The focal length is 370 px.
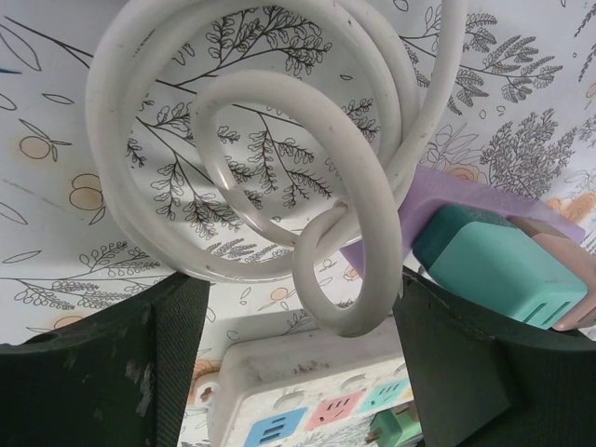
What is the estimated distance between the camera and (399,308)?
134 mm

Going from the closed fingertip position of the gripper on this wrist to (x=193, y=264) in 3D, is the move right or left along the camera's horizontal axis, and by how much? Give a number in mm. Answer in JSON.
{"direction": "left", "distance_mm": 35}

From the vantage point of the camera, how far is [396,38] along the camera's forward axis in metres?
0.108

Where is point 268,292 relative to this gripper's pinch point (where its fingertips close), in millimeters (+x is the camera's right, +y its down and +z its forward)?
(-14, 15, 30)

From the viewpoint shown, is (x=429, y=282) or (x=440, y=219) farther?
(x=440, y=219)

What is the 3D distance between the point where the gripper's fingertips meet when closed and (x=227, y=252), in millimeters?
30

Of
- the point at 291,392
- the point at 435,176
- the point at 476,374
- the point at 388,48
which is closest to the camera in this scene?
the point at 476,374

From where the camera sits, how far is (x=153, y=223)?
0.111 meters

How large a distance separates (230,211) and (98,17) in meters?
0.073

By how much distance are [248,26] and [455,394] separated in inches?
4.32

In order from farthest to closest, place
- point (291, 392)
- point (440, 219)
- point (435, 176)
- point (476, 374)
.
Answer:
point (291, 392), point (435, 176), point (440, 219), point (476, 374)

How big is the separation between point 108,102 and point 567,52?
18.5 centimetres

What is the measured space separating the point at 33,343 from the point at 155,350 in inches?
1.27

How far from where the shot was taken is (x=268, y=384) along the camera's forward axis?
178mm

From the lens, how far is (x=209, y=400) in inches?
8.24

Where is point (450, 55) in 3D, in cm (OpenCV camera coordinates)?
(4.8, -5.2, 11.1)

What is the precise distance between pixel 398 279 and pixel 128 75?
0.080 m

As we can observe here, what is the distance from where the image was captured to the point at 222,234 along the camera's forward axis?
0.475 feet

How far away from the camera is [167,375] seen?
0.344 ft

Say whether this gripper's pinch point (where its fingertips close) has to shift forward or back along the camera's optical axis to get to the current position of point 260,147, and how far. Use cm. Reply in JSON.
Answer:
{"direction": "back", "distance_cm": 2.2}

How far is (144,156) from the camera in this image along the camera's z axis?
113 millimetres

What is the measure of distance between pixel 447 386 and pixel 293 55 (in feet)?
0.337

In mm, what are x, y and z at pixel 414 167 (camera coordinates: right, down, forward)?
(42, -20, 127)

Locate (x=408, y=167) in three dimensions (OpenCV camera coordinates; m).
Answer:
(0.038, -0.019, 0.121)

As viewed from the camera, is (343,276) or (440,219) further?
(343,276)

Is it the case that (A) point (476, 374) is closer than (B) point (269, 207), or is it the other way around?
(A) point (476, 374)

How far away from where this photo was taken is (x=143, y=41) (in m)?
0.086
